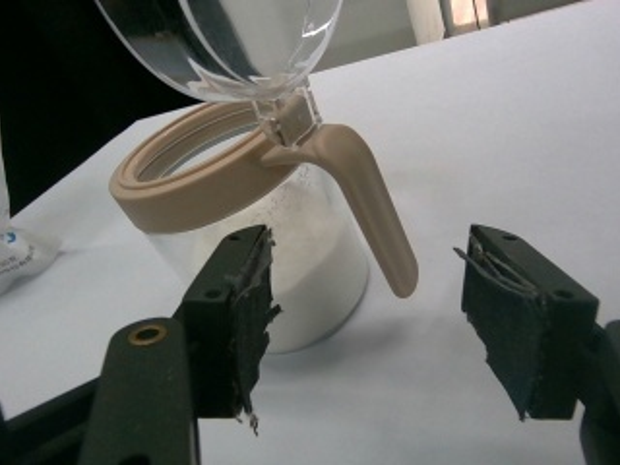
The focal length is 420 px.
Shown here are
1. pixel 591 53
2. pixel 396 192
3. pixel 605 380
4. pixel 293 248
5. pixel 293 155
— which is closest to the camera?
pixel 605 380

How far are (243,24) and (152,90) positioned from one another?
5.083 feet

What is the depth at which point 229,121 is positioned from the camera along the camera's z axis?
195 mm

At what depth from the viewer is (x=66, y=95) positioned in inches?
49.85

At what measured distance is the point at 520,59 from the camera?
32.3 centimetres

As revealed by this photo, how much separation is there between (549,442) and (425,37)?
6.294ft

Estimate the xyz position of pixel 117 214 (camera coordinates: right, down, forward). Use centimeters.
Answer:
(-17.5, -1.7, 39.3)

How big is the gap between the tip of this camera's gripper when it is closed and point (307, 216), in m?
0.05

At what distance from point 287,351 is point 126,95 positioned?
4.742 feet

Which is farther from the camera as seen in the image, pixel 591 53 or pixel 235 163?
pixel 591 53

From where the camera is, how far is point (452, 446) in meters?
0.13

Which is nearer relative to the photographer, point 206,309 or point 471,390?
point 206,309

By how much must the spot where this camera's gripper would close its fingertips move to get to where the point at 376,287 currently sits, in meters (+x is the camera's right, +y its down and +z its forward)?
(0.017, 0.020, 0.086)

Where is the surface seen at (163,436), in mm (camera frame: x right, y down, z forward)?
(-18, 25, 51)

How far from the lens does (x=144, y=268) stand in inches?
11.76

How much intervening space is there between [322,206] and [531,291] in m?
0.10

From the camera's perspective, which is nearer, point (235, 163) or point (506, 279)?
point (506, 279)

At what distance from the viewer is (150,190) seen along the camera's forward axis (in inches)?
5.50

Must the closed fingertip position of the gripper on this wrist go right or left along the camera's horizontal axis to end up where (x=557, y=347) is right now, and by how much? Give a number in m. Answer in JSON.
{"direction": "right", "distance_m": 0.026}

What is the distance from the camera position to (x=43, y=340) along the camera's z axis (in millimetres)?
277

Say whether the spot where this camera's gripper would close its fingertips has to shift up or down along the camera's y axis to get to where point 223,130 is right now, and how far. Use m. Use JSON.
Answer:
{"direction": "up", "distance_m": 0.054}

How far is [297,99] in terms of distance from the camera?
126mm

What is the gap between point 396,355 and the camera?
166 millimetres

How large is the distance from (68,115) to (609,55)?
137.0cm

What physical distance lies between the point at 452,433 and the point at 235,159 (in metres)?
0.11

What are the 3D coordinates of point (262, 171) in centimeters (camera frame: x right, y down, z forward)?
(-1.5, -2.0, 13.8)

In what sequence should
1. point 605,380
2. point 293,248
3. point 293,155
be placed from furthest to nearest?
point 293,248 > point 293,155 > point 605,380
